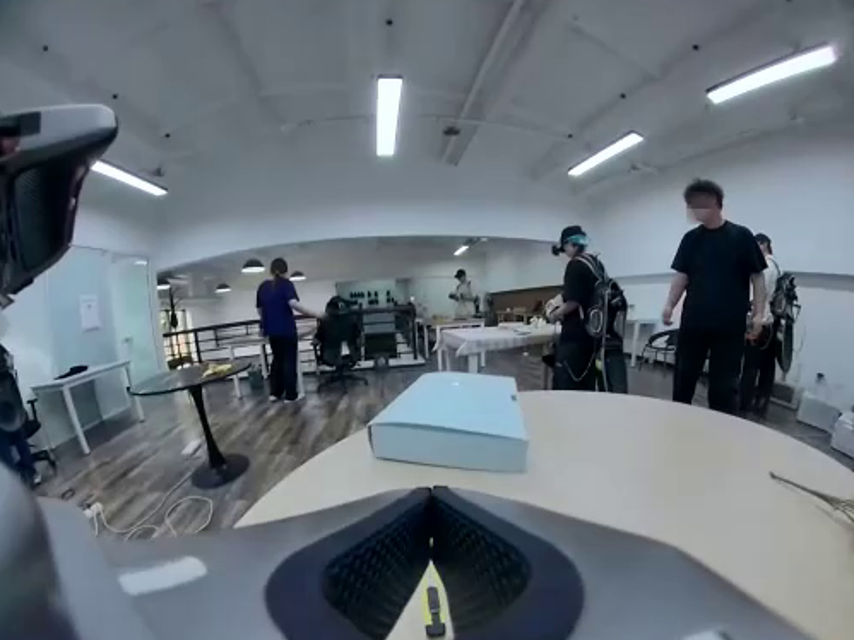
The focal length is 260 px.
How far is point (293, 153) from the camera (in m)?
3.112
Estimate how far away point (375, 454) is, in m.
0.403
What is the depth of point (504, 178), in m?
3.992
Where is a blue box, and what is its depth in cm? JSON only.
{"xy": [456, 423], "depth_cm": 37.4}
